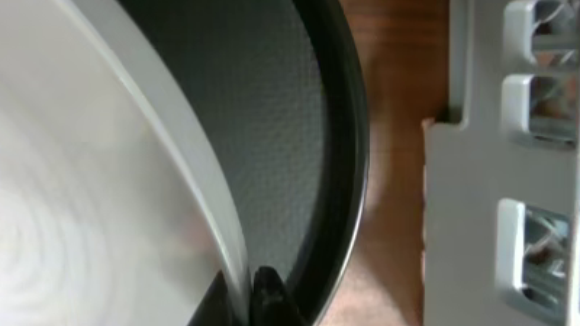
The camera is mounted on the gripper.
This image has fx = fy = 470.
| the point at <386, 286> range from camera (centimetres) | 34.6 |
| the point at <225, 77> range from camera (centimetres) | 26.3 |
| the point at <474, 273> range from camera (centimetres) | 31.5 |
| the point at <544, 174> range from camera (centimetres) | 26.2 |
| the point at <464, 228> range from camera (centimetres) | 31.6 |
